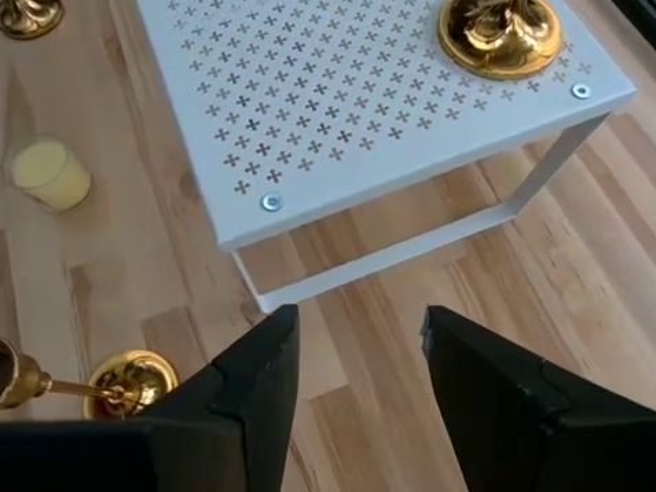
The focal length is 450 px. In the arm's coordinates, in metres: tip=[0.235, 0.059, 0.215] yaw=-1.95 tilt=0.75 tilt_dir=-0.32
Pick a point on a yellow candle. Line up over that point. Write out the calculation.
Yellow candle: pixel (48, 173)
Where the gripper would land: (357, 393)
Gap right in the image ≈ -0.237 m
Gap up in the image ≈ 0.158 m
Image right, in the arm's axes = (cos(yaw), sin(yaw)) = (cos(-1.95), sin(-1.95)) = (-0.370, -0.929)
Image up, in the arm's axes = (-sin(yaw), cos(yaw)) = (0.929, -0.370)
Move = gap right × image right + gap up × image up = -0.237 × (-0.370, -0.929) + 0.158 × (0.929, -0.370) = (0.234, 0.162) m
Target = tip + move = (0.235, 0.059) + (0.234, 0.162) = (0.469, 0.221) m
Distance to move = √(0.234² + 0.162²) = 0.285 m
Lined up before the move (within 0.02 m)? 0.285 ≥ 0.02, so no
